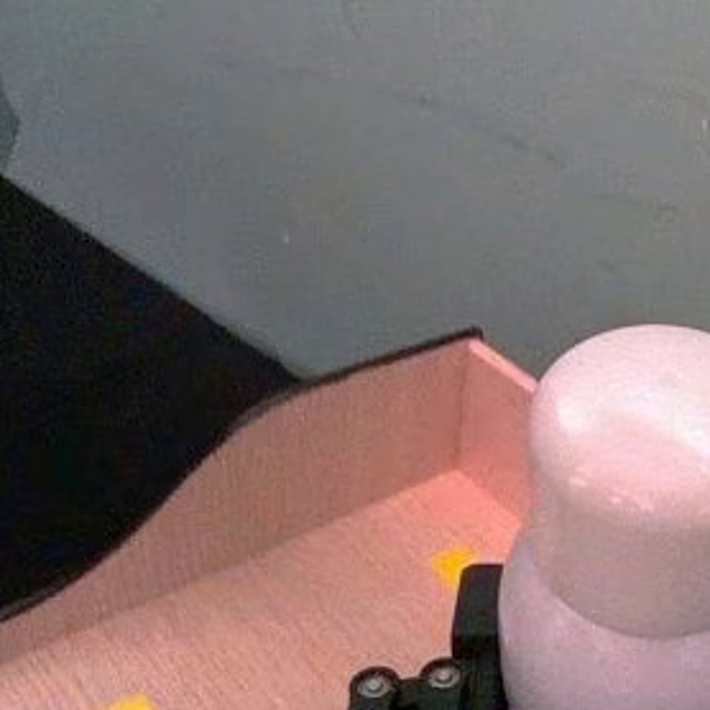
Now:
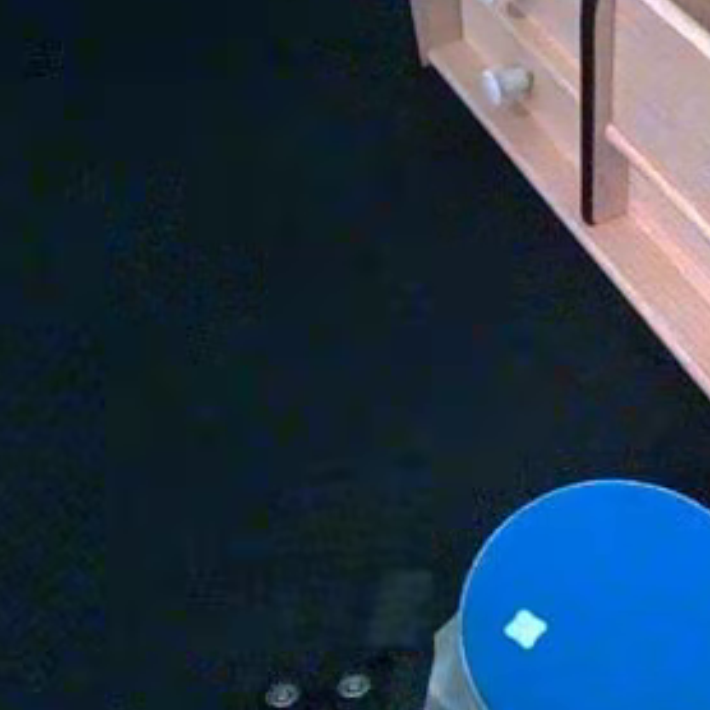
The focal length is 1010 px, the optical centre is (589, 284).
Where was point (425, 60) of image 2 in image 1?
out of view
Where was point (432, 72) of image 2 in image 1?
out of view
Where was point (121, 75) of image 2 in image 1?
out of view
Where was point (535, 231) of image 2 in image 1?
out of view
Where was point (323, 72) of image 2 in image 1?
out of view
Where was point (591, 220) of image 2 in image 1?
out of view
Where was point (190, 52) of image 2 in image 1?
out of view
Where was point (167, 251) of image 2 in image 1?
out of view
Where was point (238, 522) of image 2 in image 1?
out of view
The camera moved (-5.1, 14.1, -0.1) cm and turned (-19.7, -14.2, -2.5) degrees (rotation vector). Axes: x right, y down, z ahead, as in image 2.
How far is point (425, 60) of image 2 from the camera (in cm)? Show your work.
Same point in image 1: out of view, so can't triangulate
Depth by eye ≈ 36.5 cm
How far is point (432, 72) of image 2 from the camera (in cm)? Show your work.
Same point in image 1: out of view, so can't triangulate
Depth by eye ≈ 36.7 cm
